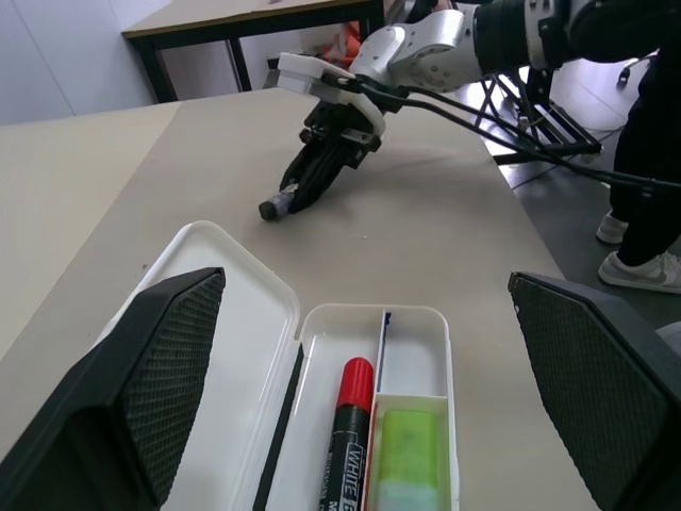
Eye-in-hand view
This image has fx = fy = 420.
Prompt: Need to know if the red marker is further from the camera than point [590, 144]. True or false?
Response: False

